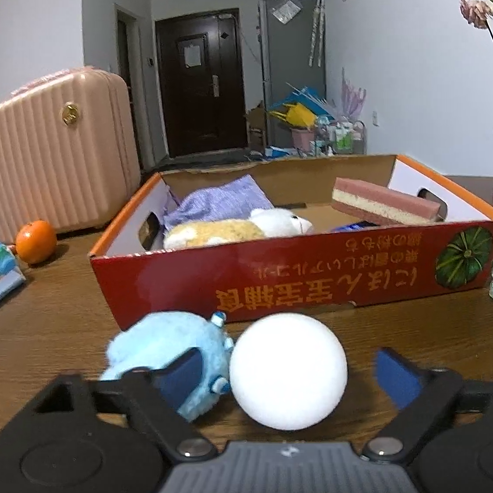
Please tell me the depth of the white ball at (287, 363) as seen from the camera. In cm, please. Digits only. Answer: 14.5
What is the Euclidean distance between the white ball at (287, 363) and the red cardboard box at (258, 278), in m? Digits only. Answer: 0.093
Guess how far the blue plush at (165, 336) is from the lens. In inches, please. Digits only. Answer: 7.2
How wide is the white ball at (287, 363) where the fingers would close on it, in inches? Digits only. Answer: 2.3
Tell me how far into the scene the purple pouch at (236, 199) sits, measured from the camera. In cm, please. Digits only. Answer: 36.2
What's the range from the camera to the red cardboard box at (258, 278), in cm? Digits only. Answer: 22.8
